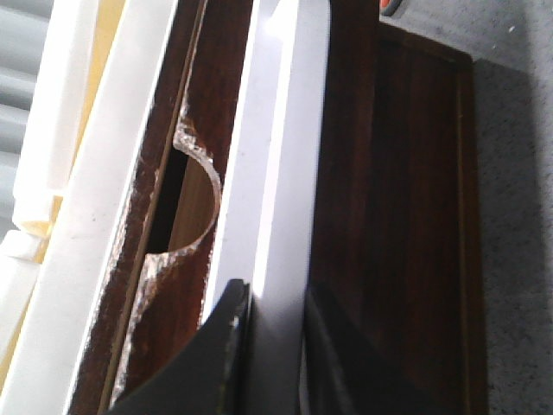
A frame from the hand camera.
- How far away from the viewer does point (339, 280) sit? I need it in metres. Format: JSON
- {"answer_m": 0.154}
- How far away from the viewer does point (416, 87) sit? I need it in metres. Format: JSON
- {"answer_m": 0.276}
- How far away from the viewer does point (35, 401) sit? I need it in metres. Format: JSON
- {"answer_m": 0.183}
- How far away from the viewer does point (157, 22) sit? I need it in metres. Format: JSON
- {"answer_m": 0.248}
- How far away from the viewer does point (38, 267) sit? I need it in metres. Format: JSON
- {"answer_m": 0.199}
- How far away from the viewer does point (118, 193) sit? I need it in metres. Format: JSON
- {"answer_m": 0.216}
